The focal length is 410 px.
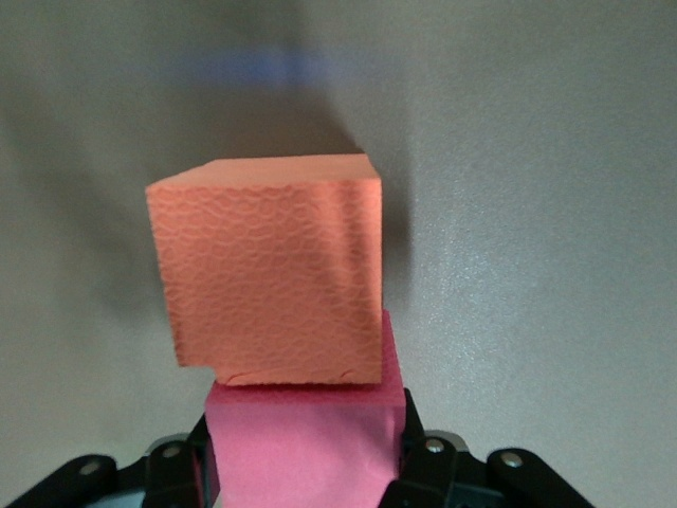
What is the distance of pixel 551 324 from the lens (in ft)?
0.586

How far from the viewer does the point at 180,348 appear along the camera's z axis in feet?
0.376

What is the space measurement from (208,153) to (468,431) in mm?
173

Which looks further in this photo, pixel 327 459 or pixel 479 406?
pixel 479 406

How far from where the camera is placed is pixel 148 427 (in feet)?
0.659

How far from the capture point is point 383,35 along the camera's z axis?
0.478 ft

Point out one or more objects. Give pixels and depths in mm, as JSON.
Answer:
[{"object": "red cube", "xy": [307, 433], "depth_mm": 118}, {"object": "orange cube", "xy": [269, 269], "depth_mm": 107}]

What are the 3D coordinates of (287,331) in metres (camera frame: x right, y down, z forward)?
(-0.015, 0.021, 0.113)

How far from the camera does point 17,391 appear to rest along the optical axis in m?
0.196

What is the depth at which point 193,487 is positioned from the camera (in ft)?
0.296

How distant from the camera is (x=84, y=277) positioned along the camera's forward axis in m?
0.177

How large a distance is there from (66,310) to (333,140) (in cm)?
14.1

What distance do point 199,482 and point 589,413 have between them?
0.594ft

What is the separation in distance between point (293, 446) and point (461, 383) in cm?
9.9

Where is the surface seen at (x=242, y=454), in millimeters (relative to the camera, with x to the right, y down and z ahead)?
(-29, 58, 120)

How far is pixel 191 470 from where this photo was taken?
10.2cm

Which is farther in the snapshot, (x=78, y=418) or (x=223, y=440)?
(x=78, y=418)

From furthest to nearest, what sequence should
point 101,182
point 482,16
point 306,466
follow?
point 101,182
point 482,16
point 306,466
